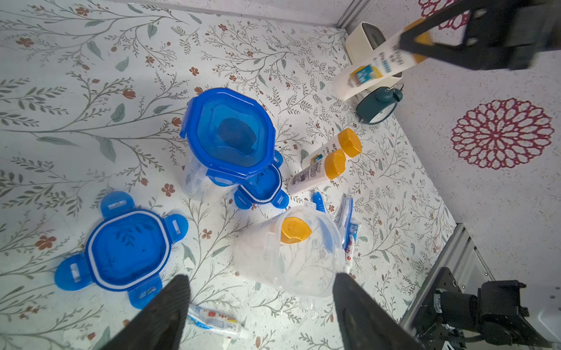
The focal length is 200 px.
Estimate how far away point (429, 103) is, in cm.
61.2
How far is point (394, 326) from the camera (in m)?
0.06
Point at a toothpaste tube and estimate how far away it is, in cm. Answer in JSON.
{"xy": [209, 320], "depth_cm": 23.7}
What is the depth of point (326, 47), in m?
0.59
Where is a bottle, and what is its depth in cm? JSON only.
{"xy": [328, 168], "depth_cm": 27.3}
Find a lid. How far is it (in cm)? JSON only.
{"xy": [349, 141], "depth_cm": 29.8}
